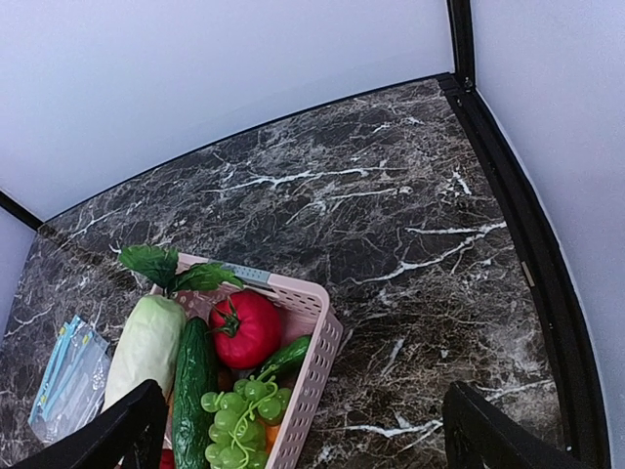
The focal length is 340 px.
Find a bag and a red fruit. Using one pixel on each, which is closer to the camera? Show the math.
Bag: at (70, 396), depth ≈ 42.0 cm
Red fruit: at (246, 326), depth ≈ 30.8 cm
Comparison: 30.8 < 42.0
Closer: red fruit
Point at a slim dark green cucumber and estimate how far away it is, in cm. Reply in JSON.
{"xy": [289, 357], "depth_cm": 29.7}
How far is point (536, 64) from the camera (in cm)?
26.7
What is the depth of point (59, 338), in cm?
49.6
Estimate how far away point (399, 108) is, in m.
0.471
